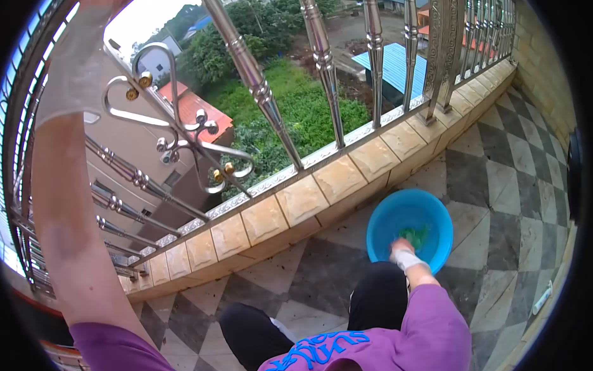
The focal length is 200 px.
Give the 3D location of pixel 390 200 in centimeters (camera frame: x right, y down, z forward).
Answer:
(33.5, 5.6, 63.7)

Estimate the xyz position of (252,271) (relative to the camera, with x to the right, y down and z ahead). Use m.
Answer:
(-0.191, 0.383, 0.789)

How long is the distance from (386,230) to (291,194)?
37.0 centimetres

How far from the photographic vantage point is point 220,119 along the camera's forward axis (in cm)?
695.3

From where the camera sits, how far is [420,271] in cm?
37.9

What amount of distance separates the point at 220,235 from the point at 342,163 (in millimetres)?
522

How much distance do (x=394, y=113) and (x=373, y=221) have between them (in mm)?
375

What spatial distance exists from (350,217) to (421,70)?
0.638m

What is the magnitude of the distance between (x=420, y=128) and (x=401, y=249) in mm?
466

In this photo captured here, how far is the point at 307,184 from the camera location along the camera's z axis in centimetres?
67.9

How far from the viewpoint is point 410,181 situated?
76.4 cm

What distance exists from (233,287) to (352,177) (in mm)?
684

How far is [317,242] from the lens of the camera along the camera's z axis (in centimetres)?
77.1

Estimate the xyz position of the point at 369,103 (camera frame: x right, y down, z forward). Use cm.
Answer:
(397.2, -433.2, 929.3)

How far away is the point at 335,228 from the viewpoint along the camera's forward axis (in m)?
0.773

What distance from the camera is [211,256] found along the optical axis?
2.145 feet

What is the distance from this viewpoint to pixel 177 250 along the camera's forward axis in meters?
0.697

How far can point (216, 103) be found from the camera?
30.939ft
